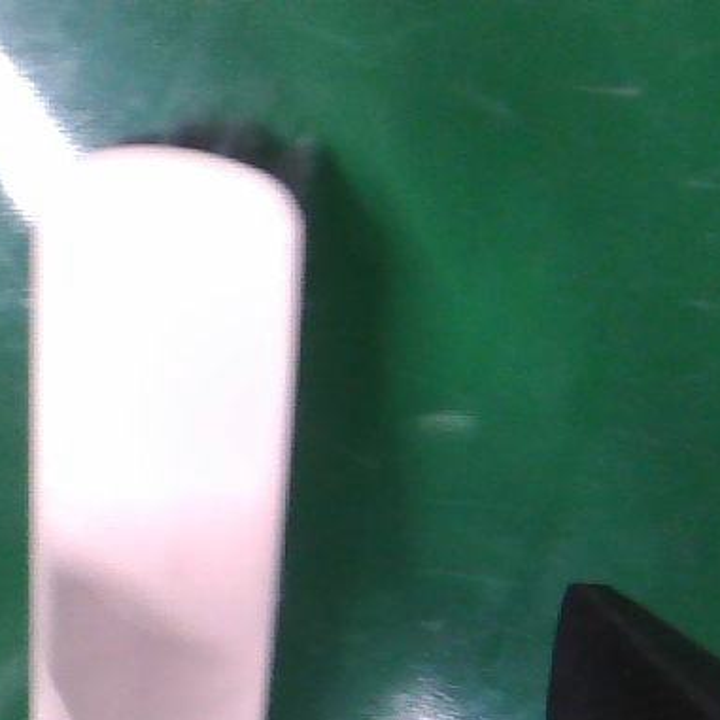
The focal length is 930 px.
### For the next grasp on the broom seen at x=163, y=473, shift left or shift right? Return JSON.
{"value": "left"}

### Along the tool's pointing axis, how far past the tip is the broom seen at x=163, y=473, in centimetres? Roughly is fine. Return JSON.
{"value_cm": 3}

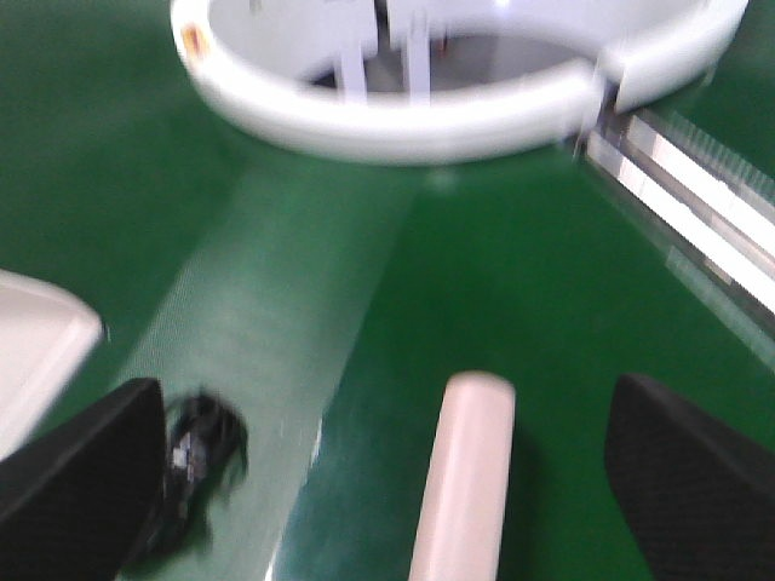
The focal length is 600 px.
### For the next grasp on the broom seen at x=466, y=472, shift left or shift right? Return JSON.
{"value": "right"}

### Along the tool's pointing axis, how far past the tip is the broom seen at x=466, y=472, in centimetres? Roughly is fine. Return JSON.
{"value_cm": 14}

